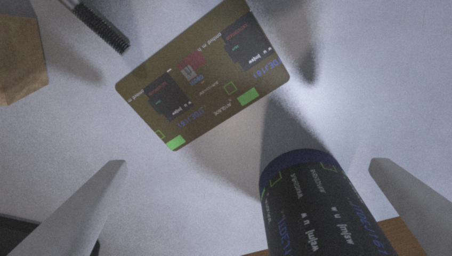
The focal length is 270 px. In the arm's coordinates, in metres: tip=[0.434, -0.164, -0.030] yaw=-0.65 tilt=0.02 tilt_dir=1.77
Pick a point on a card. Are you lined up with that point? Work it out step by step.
Card: pixel (204, 75)
Where the gripper would land: (242, 112)
Gap right in the picture ≈ -0.022 m
Gap up in the picture ≈ 0.024 m
Picture right, in the arm's axes = (cos(yaw), sin(yaw)) = (cos(-0.65), sin(-0.65)) = (0.796, -0.605)
Picture up, in the arm's axes = (-sin(yaw), cos(yaw)) = (0.605, 0.796)
Move = gap right × picture right + gap up × picture up = -0.022 × (0.796, -0.605) + 0.024 × (0.605, 0.796) = (-0.003, 0.032) m
Target = tip + move = (0.434, -0.164) + (-0.003, 0.032) = (0.431, -0.132) m
Length of the move = √((-0.003)² + 0.032²) = 0.032 m
Lined up (within 0.02 m)? 0.032 ≥ 0.02, so no
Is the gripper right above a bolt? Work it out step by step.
Bolt: pixel (97, 25)
Where the gripper would land: (242, 112)
Gap right in the picture ≈ -0.072 m
Gap up in the picture ≈ 0.051 m
Picture right, in the arm's axes = (cos(yaw), sin(yaw)) = (cos(-0.65), sin(-0.65)) = (0.796, -0.605)
Picture up, in the arm's axes = (-sin(yaw), cos(yaw)) = (0.605, 0.796)
Move = gap right × picture right + gap up × picture up = -0.072 × (0.796, -0.605) + 0.051 × (0.605, 0.796) = (-0.026, 0.084) m
Target = tip + move = (0.434, -0.164) + (-0.026, 0.084) = (0.408, -0.080) m
Length of the move = √((-0.026)² + 0.084²) = 0.088 m
Lined up (within 0.02 m)? 0.088 ≥ 0.02, so no
